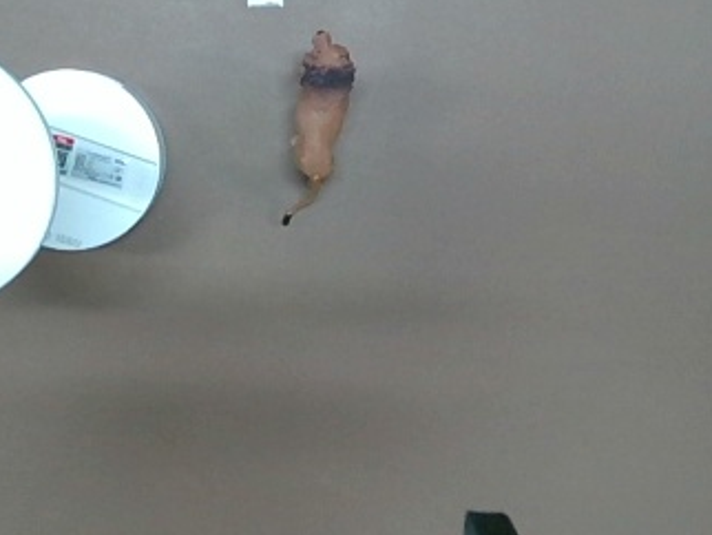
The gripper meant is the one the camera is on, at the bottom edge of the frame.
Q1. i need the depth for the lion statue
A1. roughly 535 millimeters

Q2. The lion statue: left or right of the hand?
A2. right

